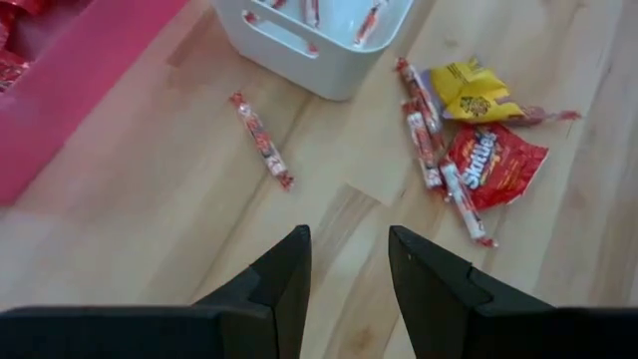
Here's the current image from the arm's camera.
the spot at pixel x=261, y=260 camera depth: 7.8 cm
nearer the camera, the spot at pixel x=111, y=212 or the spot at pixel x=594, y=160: the spot at pixel x=111, y=212
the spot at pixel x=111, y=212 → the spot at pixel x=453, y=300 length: 24.5 cm
